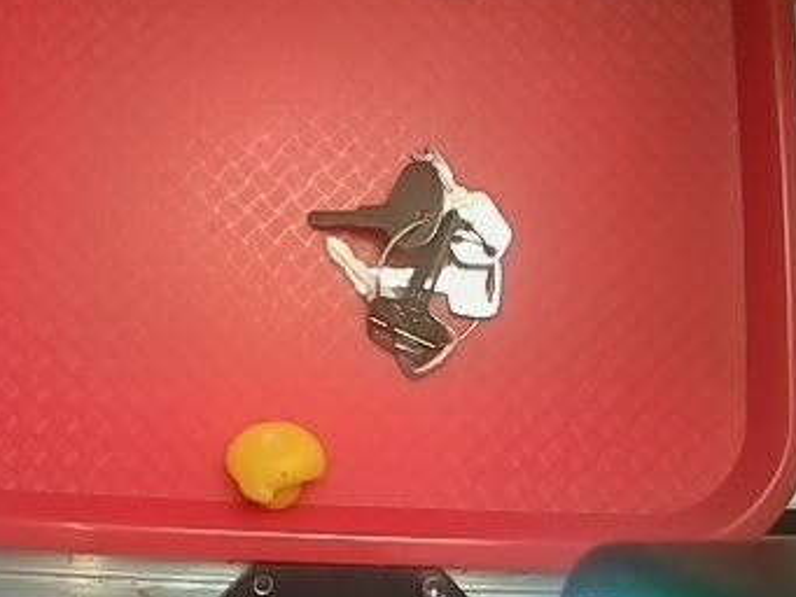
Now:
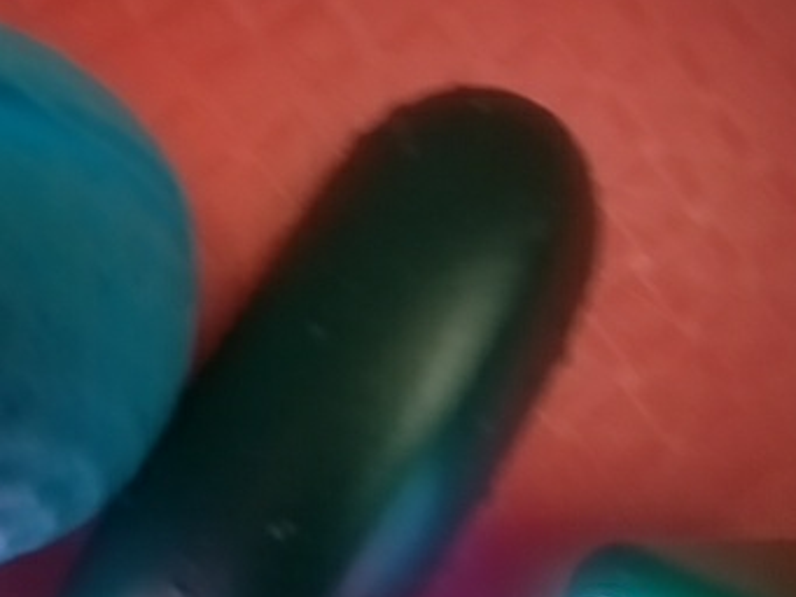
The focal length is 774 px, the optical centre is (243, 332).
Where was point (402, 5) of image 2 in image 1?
out of view
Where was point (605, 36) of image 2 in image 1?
out of view
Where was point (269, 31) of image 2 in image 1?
out of view
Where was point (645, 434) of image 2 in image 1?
out of view
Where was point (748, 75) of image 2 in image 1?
[3, 0]
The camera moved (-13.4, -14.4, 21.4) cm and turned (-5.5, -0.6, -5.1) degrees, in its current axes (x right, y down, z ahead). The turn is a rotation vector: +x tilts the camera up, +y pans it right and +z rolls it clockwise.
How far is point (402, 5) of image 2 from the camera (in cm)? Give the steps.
Same point in image 1: out of view, so can't triangulate
Estimated depth ≈ 7.9 cm
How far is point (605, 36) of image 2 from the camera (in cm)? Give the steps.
Same point in image 1: out of view, so can't triangulate
Estimated depth ≈ 7.8 cm
